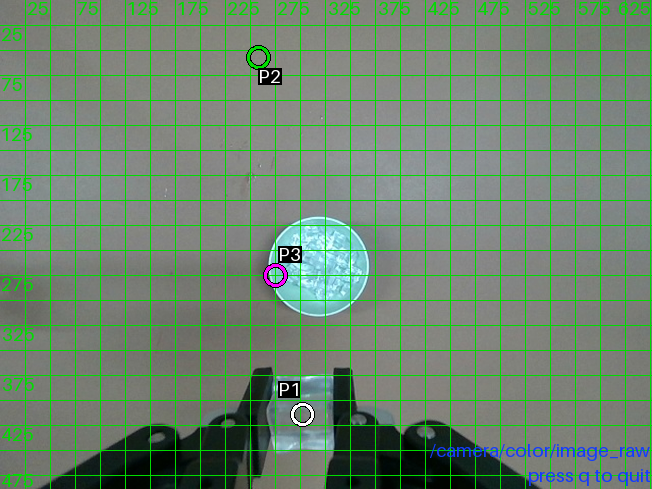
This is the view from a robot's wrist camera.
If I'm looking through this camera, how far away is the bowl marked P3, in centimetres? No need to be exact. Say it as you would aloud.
Fifty-five centimetres.
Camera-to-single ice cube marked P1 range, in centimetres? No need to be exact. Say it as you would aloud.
Fourteen centimetres.
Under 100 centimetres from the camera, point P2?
Yes.
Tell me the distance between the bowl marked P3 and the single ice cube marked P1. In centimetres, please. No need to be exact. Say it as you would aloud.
Forty-one centimetres.
